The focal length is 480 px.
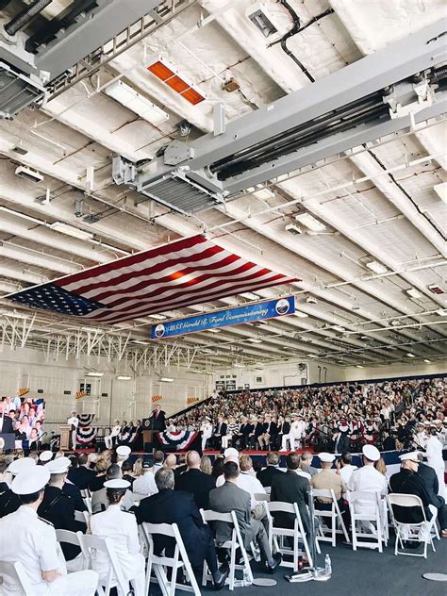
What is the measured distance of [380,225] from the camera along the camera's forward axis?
11.0 metres

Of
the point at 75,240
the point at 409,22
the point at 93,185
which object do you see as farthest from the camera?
the point at 75,240

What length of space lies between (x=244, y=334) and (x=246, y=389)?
10073mm

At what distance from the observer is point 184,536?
4438 millimetres

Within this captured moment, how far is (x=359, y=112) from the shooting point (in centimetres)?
578

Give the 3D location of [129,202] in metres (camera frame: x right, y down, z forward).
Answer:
(-1.85, -1.89, 9.36)

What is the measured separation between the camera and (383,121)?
19.0 feet

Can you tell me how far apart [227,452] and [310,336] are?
18261mm

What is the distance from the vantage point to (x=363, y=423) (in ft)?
60.8

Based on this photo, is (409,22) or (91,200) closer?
(409,22)

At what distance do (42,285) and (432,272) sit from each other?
11.5 m

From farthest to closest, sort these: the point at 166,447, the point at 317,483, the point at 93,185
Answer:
the point at 166,447
the point at 93,185
the point at 317,483

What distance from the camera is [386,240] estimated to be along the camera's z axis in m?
11.9

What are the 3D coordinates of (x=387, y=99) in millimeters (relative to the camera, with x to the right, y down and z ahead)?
(1866, -2264, 5418)

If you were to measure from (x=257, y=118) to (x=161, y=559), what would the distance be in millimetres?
5078

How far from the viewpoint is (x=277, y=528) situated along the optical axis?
5.62 m

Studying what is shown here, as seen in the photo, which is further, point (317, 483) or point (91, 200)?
point (91, 200)

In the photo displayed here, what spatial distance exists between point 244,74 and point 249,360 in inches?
1107

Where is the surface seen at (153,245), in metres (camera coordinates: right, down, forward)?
(-1.73, -1.29, 11.73)

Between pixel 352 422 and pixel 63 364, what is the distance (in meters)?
15.5

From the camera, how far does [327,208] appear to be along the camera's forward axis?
393 inches

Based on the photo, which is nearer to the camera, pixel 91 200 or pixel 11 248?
pixel 91 200

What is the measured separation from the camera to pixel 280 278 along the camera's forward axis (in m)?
12.4
